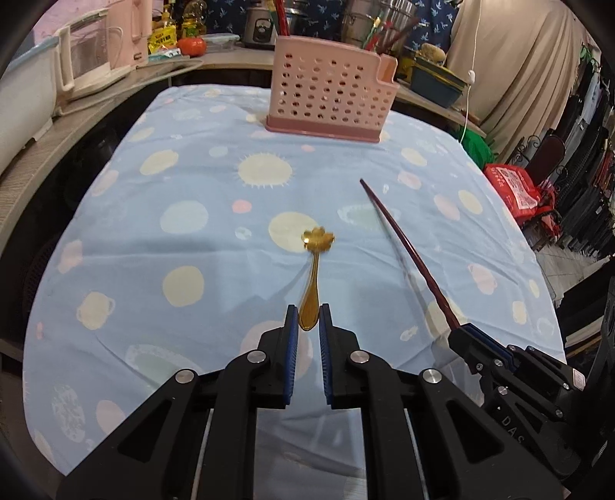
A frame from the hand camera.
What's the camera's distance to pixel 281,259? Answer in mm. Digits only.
193

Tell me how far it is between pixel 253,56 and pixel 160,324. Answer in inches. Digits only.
31.3

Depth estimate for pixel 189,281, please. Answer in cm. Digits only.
16.5

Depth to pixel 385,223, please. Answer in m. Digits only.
0.241

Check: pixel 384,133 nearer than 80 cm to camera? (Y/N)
Y

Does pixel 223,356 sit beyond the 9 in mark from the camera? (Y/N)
N

